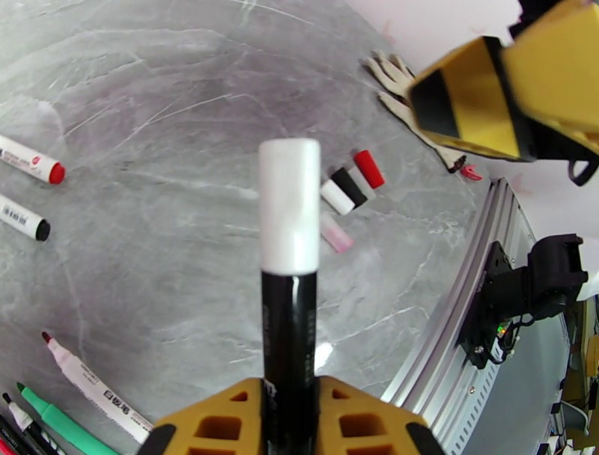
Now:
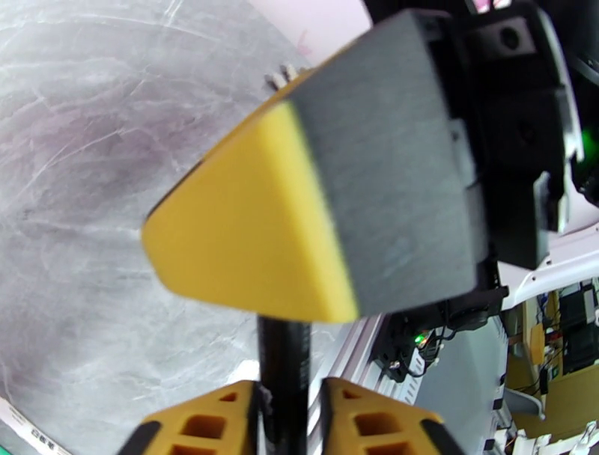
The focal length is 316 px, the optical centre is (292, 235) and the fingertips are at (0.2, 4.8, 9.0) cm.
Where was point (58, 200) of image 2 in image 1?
[162, 154]
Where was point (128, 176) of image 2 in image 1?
[238, 137]
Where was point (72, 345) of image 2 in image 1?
[169, 300]
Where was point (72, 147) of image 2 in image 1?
[177, 106]
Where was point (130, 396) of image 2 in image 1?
[227, 358]
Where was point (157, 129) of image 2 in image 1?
[264, 97]
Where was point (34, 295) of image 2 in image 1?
[129, 247]
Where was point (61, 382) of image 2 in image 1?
[151, 339]
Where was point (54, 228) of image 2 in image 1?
[157, 181]
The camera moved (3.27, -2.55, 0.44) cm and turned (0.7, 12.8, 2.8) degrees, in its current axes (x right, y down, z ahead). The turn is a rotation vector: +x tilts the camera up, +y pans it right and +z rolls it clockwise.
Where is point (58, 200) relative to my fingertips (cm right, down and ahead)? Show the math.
Match in image 1: (162, 154)
Lens distortion: small
Corrected for the turn = (162, 154) rotated by (-0.7, -12.8, -2.8) degrees = (66, 157)
Disparity in y = 157 − 200 = -43 px
Pixels from centre = 157 − 235 = -78 px
Depth = (focal length × move down − pixels from centre × move ahead) ÷ disparity = (316 × (-2.55) − (-78) × 0.44) ÷ (-43) = (-805.8 − (-34.32)) ÷ (-43) = -771.48 ÷ (-43) = 17.9 cm
Right of the camera ≈ -17.3 cm
Down from the camera ≈ -2.6 cm
Offset = (right, down, depth) − fingertips = (-17.3, -2.6, 17.9) − (0.2, 4.8, 9.0) = (-17.5, -7.4, 8.9) cm
Between the fingers? no
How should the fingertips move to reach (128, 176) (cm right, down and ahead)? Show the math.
Match in image 1: (238, 137)
Lens distortion: too large to triangulate
Depth by eye ≈ 23.2 cm
Right of the camera ≈ -13.7 cm
Down from the camera ≈ -5.0 cm
Offset = (right, down, depth) − fingertips = (-13.7, -5.0, 23.2) − (0.2, 4.8, 9.0) = (-13.9, -9.8, 14.2) cm
Between the fingers? no
